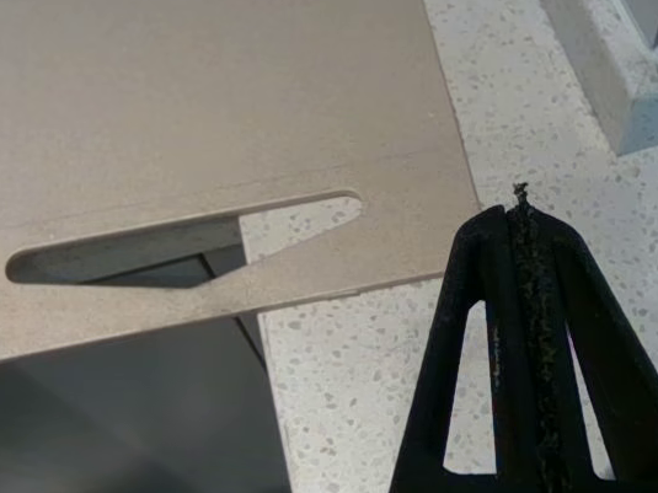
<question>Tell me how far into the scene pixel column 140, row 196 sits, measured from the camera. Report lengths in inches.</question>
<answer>15 in</answer>
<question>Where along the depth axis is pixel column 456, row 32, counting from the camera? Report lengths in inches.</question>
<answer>16 in</answer>
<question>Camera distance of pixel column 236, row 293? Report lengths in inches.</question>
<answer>13 in</answer>
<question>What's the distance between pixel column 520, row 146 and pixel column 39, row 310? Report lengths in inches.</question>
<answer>9 in</answer>
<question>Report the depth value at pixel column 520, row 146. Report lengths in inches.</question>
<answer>14 in</answer>
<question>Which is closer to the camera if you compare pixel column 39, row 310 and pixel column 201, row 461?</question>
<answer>Pixel column 39, row 310</answer>
